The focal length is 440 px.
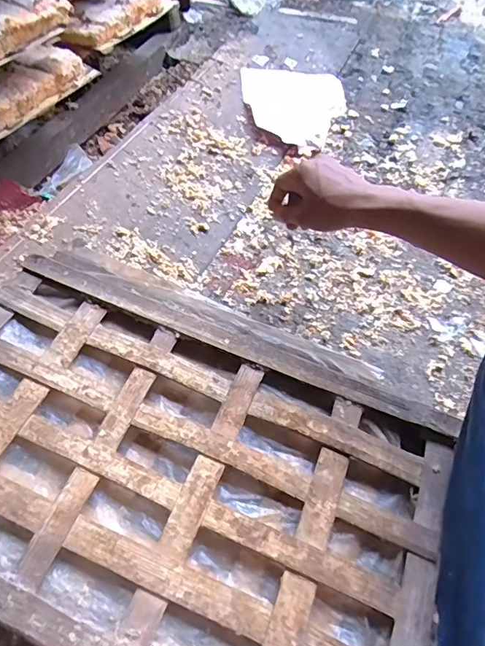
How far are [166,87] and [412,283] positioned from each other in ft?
1.997

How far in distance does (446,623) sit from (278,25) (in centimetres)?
115.9

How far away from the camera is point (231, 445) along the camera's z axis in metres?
0.444

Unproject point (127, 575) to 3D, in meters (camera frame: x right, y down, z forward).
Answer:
(-0.098, 0.216, 0.383)

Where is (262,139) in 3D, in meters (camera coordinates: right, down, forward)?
(0.037, -0.327, 0.786)

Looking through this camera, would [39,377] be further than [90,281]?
No

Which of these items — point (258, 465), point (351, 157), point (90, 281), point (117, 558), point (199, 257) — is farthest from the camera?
point (351, 157)

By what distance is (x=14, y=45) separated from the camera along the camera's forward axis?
1.692ft

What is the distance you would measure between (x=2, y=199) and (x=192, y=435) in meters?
0.446

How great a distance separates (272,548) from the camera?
39.7cm

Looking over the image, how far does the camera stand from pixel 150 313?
20.24 inches

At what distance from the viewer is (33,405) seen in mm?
458

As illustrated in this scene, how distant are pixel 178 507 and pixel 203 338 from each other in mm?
178

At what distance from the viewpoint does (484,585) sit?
333 millimetres

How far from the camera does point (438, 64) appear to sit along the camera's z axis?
101.1 centimetres

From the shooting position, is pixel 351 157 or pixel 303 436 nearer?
pixel 303 436

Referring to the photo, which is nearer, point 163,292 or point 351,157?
point 163,292

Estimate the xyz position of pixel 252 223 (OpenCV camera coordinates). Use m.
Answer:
(0.016, -0.156, 0.692)

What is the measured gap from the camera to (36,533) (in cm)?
39.5

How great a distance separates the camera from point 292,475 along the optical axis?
43.4 centimetres

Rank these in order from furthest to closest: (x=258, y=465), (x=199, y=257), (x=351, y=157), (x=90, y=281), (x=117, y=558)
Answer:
(x=351, y=157)
(x=199, y=257)
(x=90, y=281)
(x=258, y=465)
(x=117, y=558)

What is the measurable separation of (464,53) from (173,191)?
87.8cm

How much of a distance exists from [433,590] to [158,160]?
68.4 centimetres
